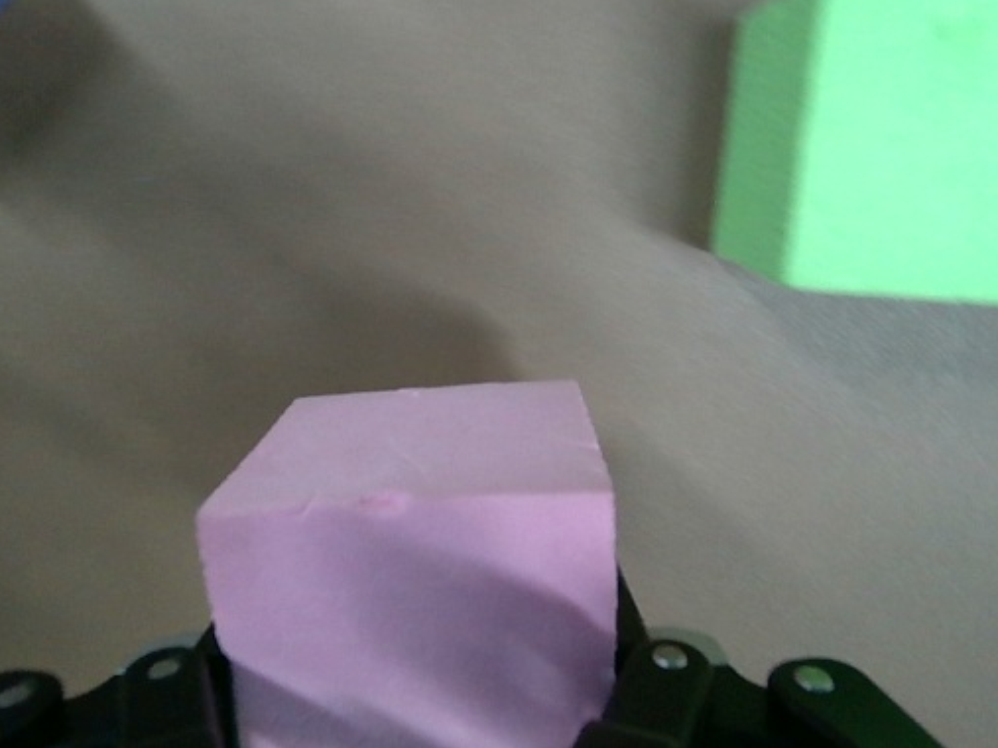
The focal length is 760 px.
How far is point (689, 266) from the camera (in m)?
0.202
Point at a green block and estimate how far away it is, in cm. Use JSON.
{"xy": [920, 144], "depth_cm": 13.7}
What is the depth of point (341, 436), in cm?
13.7
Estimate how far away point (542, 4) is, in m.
0.196
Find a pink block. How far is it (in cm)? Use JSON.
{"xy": [408, 548], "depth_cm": 10.6}
